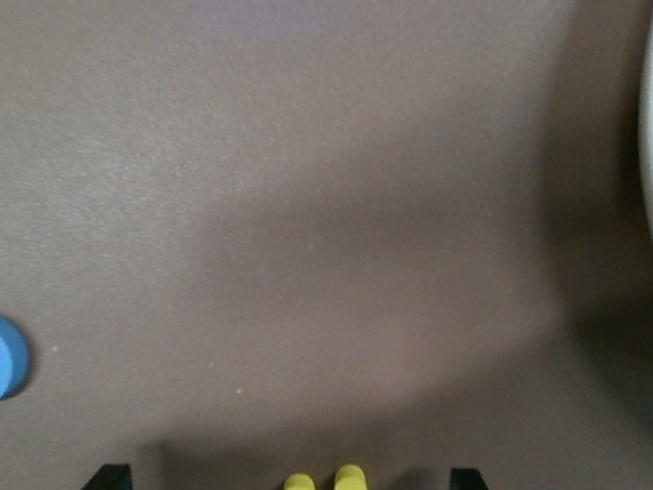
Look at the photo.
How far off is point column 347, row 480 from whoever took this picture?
About 6.0 inches.
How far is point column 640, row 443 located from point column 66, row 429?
roughly 6.3 inches
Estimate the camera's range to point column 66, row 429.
Approximately 6.3 inches.
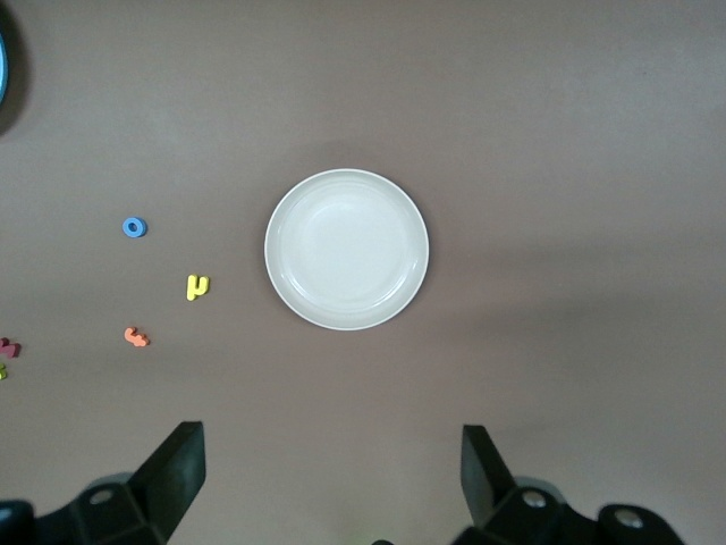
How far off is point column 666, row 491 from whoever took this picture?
About 24.6 inches.
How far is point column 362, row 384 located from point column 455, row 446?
roughly 6.4 inches
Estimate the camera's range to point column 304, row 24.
Approximately 19.7 inches.
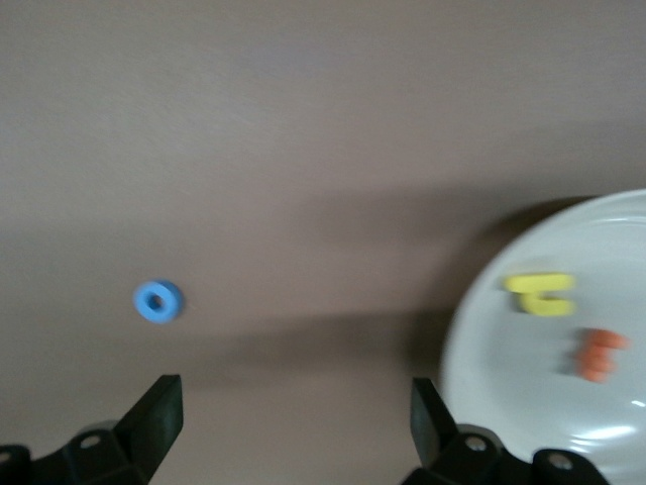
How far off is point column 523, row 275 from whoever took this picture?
About 8.4 inches.
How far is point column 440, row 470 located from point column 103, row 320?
roughly 9.1 inches
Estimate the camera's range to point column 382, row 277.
Approximately 9.1 inches.
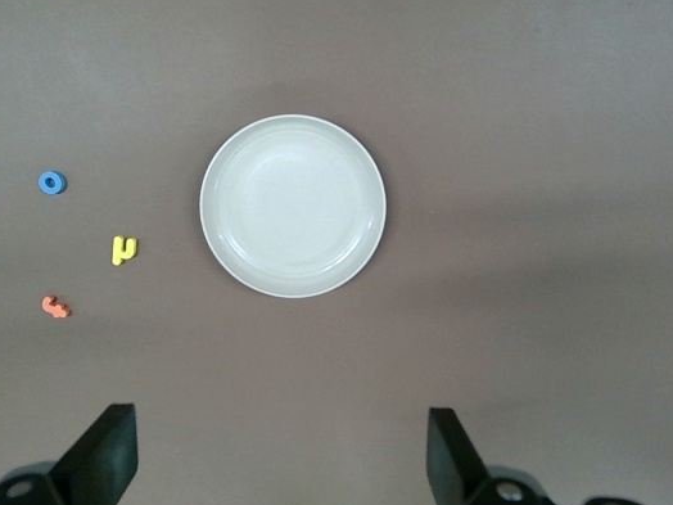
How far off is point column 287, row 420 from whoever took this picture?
About 24.4 inches.
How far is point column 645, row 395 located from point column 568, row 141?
roughly 13.0 inches
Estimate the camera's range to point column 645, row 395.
Approximately 24.5 inches.
